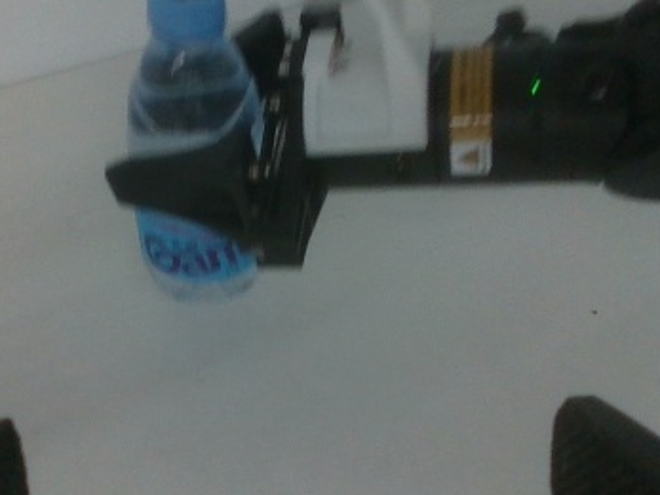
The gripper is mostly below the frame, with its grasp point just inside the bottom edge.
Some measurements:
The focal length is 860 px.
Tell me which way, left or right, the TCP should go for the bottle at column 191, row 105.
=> left
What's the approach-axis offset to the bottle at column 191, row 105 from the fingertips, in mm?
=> 250mm
